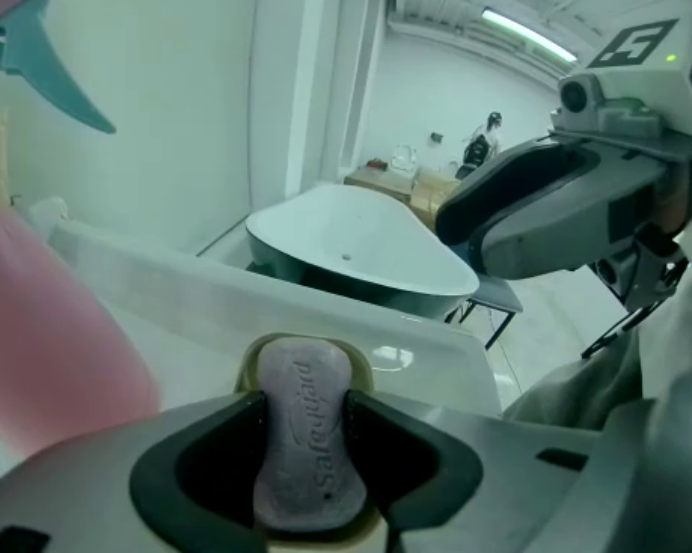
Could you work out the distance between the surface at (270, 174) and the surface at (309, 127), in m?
Roughly 0.741 m in a straight line.
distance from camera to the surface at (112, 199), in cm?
33.5 cm.
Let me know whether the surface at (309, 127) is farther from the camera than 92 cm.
yes
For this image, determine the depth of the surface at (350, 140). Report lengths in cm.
The depth is 242.0 cm.
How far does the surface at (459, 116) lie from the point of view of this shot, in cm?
Around 310.2 cm.
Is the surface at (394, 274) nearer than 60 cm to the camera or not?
no
